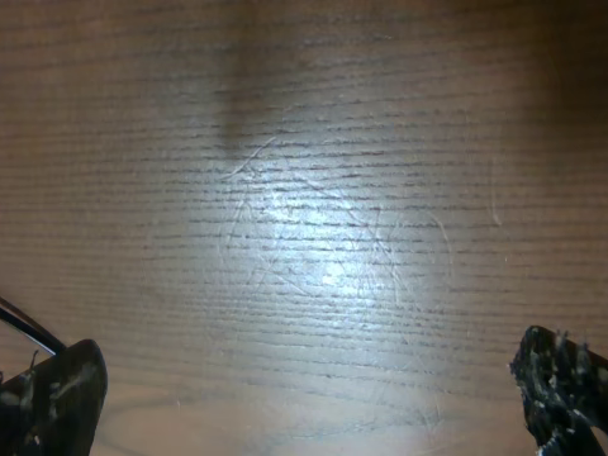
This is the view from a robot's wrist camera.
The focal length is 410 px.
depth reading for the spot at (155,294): 17 cm
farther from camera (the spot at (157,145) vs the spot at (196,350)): the spot at (196,350)
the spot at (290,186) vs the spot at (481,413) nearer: the spot at (290,186)
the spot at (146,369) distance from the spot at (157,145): 12 cm
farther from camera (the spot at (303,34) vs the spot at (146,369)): the spot at (146,369)
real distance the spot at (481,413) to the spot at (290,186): 13 cm
